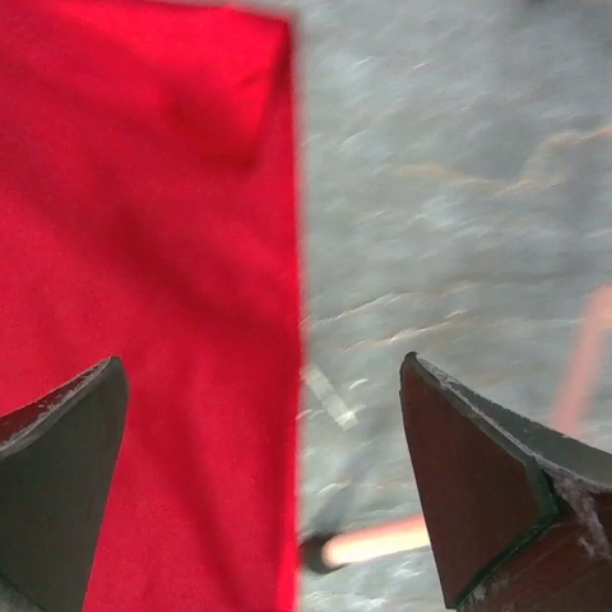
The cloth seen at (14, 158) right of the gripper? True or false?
False.
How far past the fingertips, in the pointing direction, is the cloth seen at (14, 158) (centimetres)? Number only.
17.5
